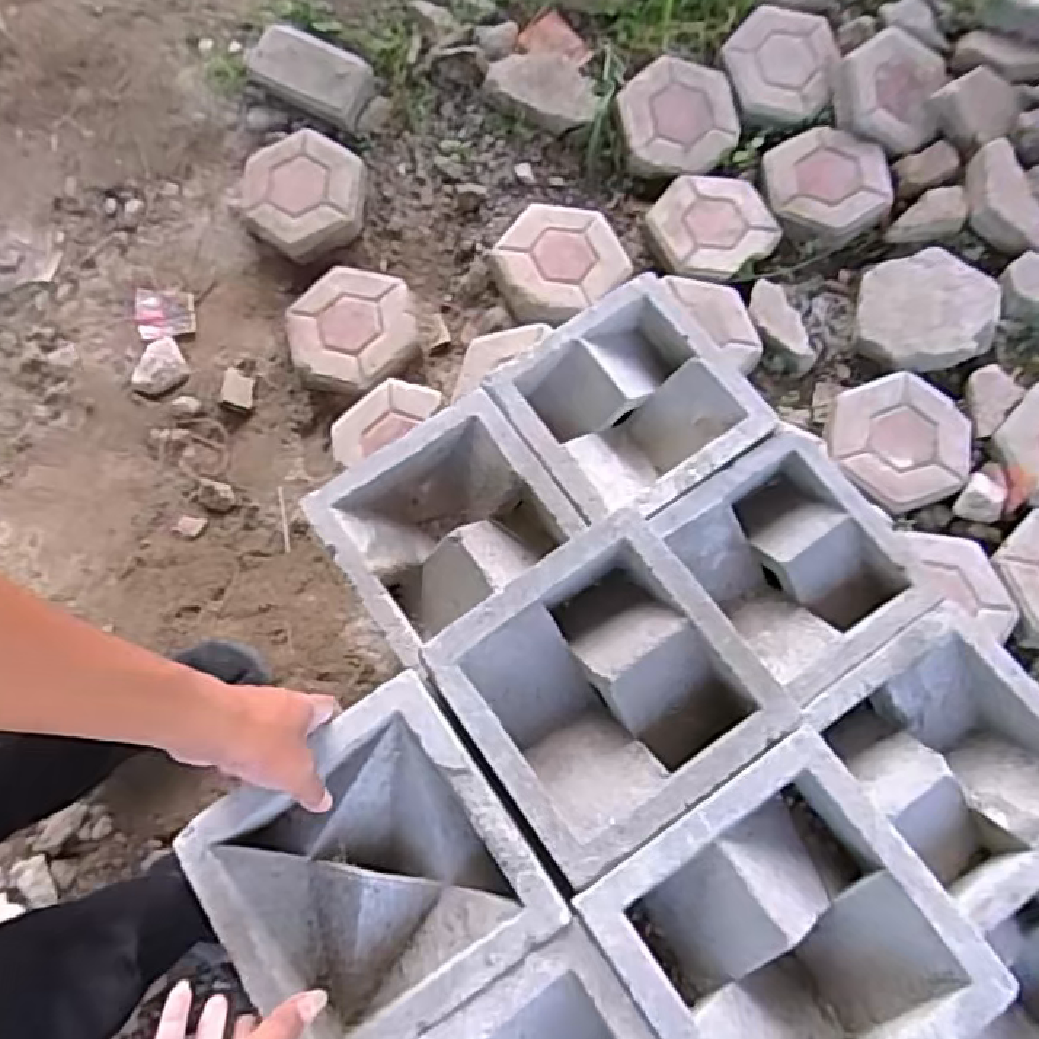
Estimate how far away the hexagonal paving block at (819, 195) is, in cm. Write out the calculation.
Endpoints: (762, 187), (893, 187)
Actual size ~ 22.4 cm
Size in pixels = 893 - 762 = 131 px
Focal length ~ 860 px
Depth = focal length * actual size / size in pixels = 860 * 22.4 / 131 = 147.1 cm
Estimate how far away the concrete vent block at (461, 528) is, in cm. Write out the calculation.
Endpoints: (354, 590), (543, 463)
Actual size ~ 20.9 cm
Size in pixels = sqrt((543 - 354)**2 + (590 - 463)**2) = 228 px
Depth = focal length * actual size / size in pixels = 860 * 20.9 / 228 = 78.8 cm
